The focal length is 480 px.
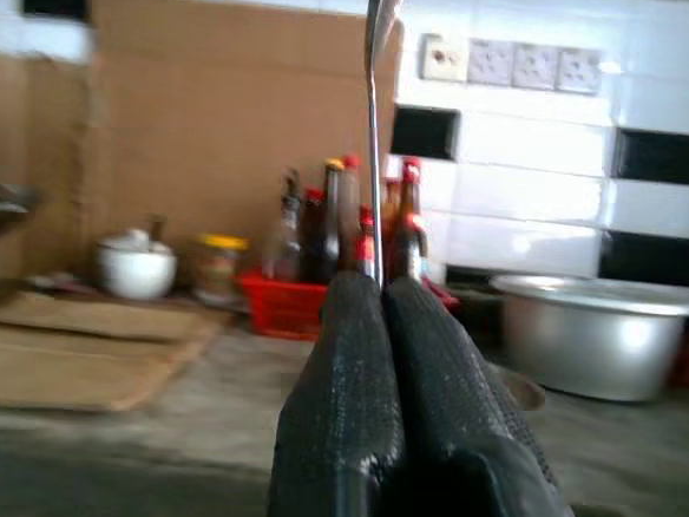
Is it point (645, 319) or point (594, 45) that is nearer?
point (645, 319)

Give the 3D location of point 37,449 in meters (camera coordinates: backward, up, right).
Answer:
(-0.329, -0.134, -0.216)

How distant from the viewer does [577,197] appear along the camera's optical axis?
88.2 centimetres

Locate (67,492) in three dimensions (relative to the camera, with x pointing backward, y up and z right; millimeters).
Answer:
(-316, -158, -186)

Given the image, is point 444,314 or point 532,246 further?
point 532,246

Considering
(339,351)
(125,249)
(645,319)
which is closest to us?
(339,351)

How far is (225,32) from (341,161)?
1.110ft

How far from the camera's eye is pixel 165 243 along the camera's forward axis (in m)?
0.89

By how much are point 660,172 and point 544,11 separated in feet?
1.19

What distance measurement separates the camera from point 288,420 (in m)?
0.06

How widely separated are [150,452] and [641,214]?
906 millimetres

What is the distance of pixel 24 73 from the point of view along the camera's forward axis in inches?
33.68

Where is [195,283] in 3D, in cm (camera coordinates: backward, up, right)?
(-81.1, -4.4, -25.7)

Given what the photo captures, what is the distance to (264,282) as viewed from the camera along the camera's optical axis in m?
0.65

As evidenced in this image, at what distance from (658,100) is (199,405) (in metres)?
0.93

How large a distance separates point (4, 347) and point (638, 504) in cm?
58.9

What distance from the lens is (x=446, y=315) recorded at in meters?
0.08

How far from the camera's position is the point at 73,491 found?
0.32 meters

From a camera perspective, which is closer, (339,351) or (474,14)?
(339,351)

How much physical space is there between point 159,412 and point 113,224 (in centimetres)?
59.4

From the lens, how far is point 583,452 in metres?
0.41

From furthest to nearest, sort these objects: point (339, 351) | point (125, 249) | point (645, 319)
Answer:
point (125, 249), point (645, 319), point (339, 351)

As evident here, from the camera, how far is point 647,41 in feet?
2.80
